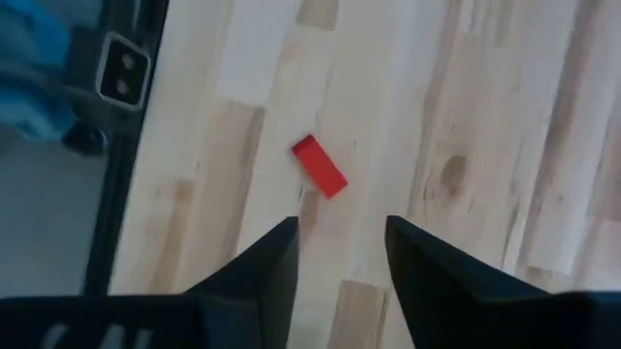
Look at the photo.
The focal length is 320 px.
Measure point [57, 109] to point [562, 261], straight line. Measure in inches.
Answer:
15.3 inches
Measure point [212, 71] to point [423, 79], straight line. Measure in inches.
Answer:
6.5 inches
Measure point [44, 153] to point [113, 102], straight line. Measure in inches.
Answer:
3.6 inches
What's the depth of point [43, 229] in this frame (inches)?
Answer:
9.8 inches
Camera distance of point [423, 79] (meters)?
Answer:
0.245 meters
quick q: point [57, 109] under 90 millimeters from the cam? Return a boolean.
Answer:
False
